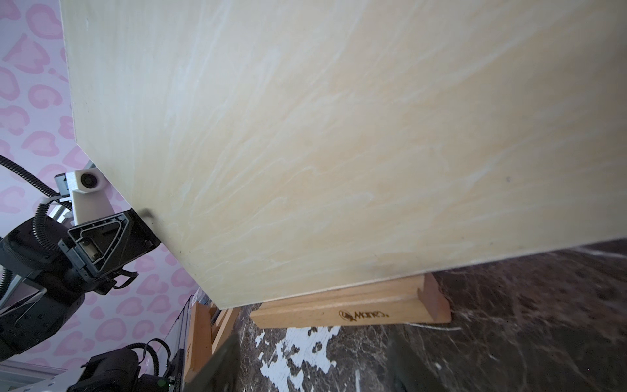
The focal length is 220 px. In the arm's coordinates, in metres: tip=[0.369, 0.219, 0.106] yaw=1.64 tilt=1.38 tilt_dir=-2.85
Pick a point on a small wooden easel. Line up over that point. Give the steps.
Small wooden easel: at (406, 300)
Spot straight below the gripper: (439, 366)
Error right in the image: about 0.018 m (measured parallel to the ground, though from here the point appears left of the landing spot)
Error up in the image: about 0.018 m
Image right, in the arm's axes = (cos(yaw), sin(yaw)) = (cos(1.64), sin(1.64)) = (-0.069, 0.998)
Image up, in the arm's axes = (-sin(yaw), cos(yaw)) = (-0.998, -0.069)
Move = error right * image right + error up * image up = 0.018 * (-0.069, 0.998) + 0.018 * (-0.998, -0.069) = (-0.019, 0.017) m
New position = tip + move = (0.369, 0.219) + (-0.019, 0.017) = (0.350, 0.236) m
Distance to move = sqrt((-0.019)^2 + 0.017^2) = 0.025 m
Lined up already (within 0.02 m)? 0.025 >= 0.02, so no
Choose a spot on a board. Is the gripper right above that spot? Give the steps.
Board: at (327, 144)
Spot straight below the gripper: (439, 366)
Error right in the image: about 0.035 m (measured parallel to the ground, though from here the point appears left of the landing spot)
Error up in the image: about 0.062 m
Image right, in the arm's axes = (cos(yaw), sin(yaw)) = (cos(1.64), sin(1.64)) = (-0.069, 0.998)
Image up, in the arm's axes = (-sin(yaw), cos(yaw)) = (-0.998, -0.069)
Move = error right * image right + error up * image up = 0.035 * (-0.069, 0.998) + 0.062 * (-0.998, -0.069) = (-0.064, 0.031) m
New position = tip + move = (0.369, 0.219) + (-0.064, 0.031) = (0.305, 0.250) m
Distance to move = sqrt((-0.064)^2 + 0.031^2) = 0.071 m
Lined up (within 0.02 m)? 0.071 >= 0.02, so no
